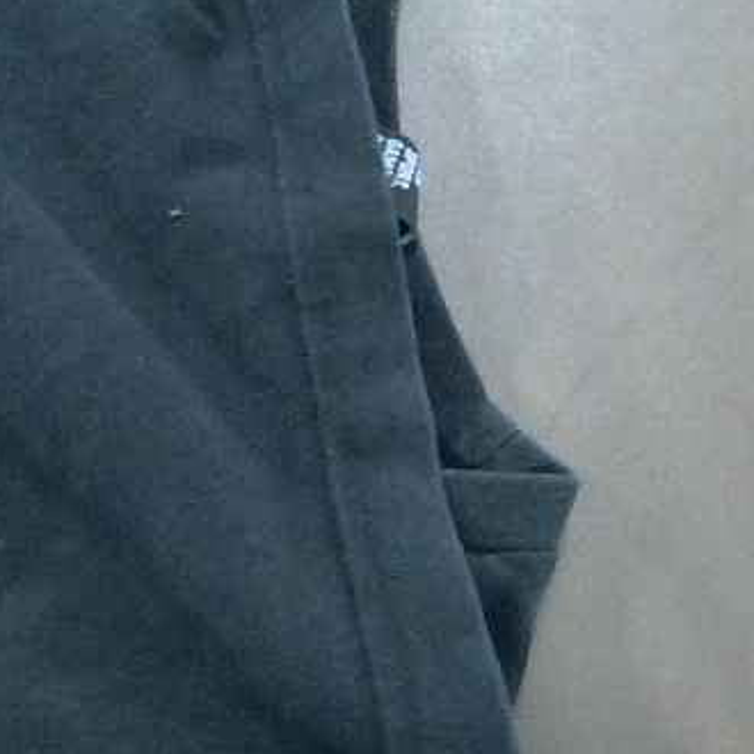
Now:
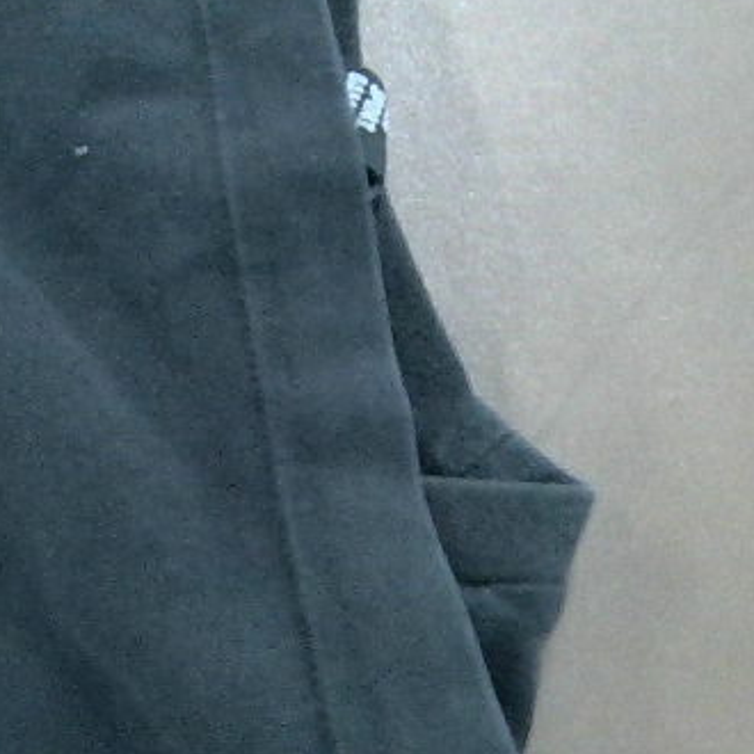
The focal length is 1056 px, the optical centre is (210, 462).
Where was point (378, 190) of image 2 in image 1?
[409, 237]
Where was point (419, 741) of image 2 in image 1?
[432, 669]
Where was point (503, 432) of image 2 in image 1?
[511, 431]
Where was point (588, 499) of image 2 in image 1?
[574, 486]
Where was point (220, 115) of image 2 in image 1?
[284, 180]
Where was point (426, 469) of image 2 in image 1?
[445, 463]
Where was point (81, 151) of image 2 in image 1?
[175, 213]
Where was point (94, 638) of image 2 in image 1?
[192, 594]
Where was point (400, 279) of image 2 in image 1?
[430, 308]
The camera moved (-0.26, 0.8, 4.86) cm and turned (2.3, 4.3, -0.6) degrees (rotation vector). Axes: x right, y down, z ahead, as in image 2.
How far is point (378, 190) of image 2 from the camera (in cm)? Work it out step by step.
In image 1: (409, 237)
Lens distortion: small
Corrected for the turn = (409, 237) rotated by (-2.3, -4.3, 0.6) degrees = (329, 285)
Parallax in y = 285 − 190 = 95 px
Pixels from centre = 285 − 462 = -177 px
Depth = (focal length × move down − pixels from centre × move ahead) / parallax = (1056 × 0.8 − (-177) × 4.86) / 95 = (844.8 − (-860.22)) / 95 = 1705.02 / 95 = 17.9 cm
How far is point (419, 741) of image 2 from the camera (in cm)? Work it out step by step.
In image 1: (432, 669)
Lens distortion: small
Corrected for the turn = (432, 669) rotated by (-2.3, -4.3, 0.6) degrees = (350, 712)
Parallax in x = 350 − 419 = -69 px
Pixels from centre = 350 − 210 = 140 px
Depth = (focal length × move right − pixels from centre × move ahead) / parallax = (1056 × (-0.26) − 140 × 4.86) / (-69) = (-274.56 − 680.4) / (-69) = -954.96 / (-69) = 13.8 cm
